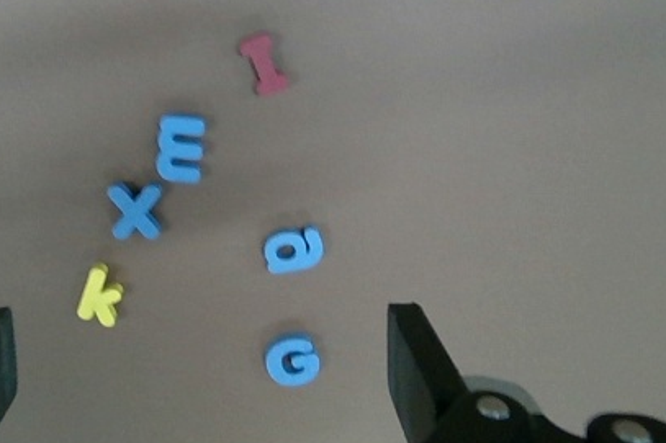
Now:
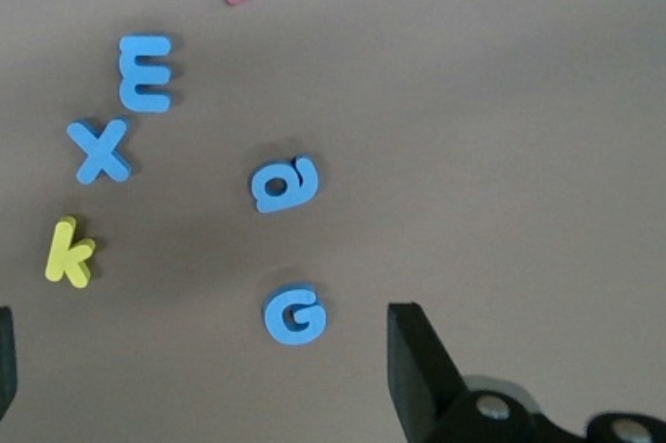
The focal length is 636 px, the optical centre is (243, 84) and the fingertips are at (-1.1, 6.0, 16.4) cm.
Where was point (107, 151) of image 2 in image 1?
[141, 212]
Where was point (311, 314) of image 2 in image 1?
[307, 361]
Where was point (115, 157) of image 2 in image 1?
[148, 218]
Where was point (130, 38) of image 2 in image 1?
[169, 118]
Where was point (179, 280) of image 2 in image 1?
[194, 325]
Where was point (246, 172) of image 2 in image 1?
[260, 238]
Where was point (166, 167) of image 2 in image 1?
[191, 230]
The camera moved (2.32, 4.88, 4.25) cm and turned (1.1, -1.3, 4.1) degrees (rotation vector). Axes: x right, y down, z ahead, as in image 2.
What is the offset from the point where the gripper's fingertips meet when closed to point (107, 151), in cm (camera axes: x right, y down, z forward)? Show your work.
Same point in image 1: (141, 212)
Lens distortion: small
Corrected for the turn = (141, 212) rotated by (-1.1, 1.3, -4.1) degrees = (165, 231)
Disparity in y = 231 - 151 = 80 px
Pixels from centre = 231 - 84 = 147 px
Depth = (focal length * move down - pixels from centre * move ahead) / disparity = (636 * 4.88 - 147 * 4.25) / 80 = (3103.68 - 624.75) / 80 = 2478.93 / 80 = 31.0 cm
Right of the camera = (x - centre x) * depth / focal length = (107 - 243) * 31.0 / 636 = -6.6 cm
Down from the camera = (y - centre y) * depth / focal length = (151 - 84) * 31.0 / 636 = 3.3 cm
From the fingertips = (right, down, depth) - fingertips = (-6.6, 3.3, 31.0) - (-1.1, 6.0, 16.4) = (-5.5, -2.7, 14.6) cm
Is that point where the fingertips would close? no
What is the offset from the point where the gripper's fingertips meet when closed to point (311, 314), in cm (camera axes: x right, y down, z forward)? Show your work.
Same point in image 1: (307, 361)
Lens distortion: small
Corrected for the turn = (307, 361) rotated by (-1.1, 1.3, -4.1) degrees = (343, 371)
Disparity in y = 371 - 314 = 57 px
Pixels from centre = 371 - 84 = 287 px
Depth = (focal length * move down - pixels from centre * move ahead) / disparity = (636 * 4.88 - 287 * 4.25) / 57 = (3103.68 - 1219.75) / 57 = 1883.93 / 57 = 33.1 cm
Right of the camera = (x - centre x) * depth / focal length = (311 - 243) * 33.1 / 636 = 3.5 cm
Down from the camera = (y - centre y) * depth / focal length = (314 - 84) * 33.1 / 636 = 12.0 cm
From the fingertips = (right, down, depth) - fingertips = (3.5, 12.0, 33.1) - (-1.1, 6.0, 16.4) = (4.6, 6.0, 16.7) cm
Is that point where the fingertips would close? no
